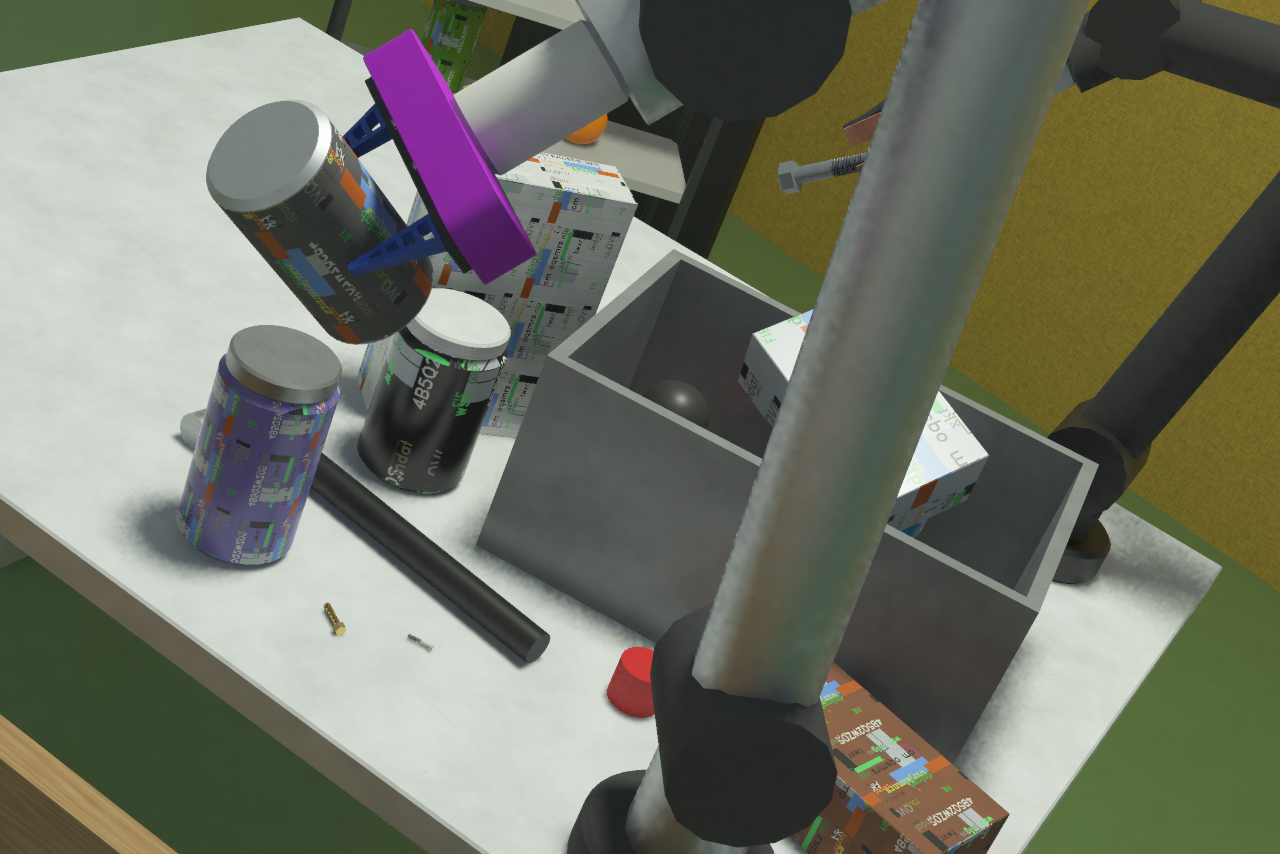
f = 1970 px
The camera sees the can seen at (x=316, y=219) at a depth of 3 feet.
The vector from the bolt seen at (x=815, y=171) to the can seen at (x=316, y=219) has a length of 3 feet.
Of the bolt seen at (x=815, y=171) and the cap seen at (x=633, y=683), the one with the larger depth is the bolt.
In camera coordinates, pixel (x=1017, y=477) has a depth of 5 feet.
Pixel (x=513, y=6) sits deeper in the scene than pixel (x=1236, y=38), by 4 feet.
